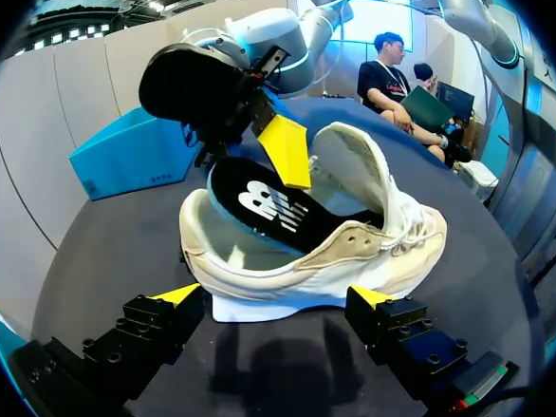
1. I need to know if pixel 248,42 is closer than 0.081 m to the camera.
No
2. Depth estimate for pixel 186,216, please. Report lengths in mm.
Approximately 123 mm.
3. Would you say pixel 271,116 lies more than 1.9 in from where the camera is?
Yes
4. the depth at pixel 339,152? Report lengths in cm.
Its depth is about 14 cm.
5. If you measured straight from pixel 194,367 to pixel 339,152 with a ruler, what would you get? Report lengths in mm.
The distance is about 228 mm.
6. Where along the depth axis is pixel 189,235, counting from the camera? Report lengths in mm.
Close to 124 mm.
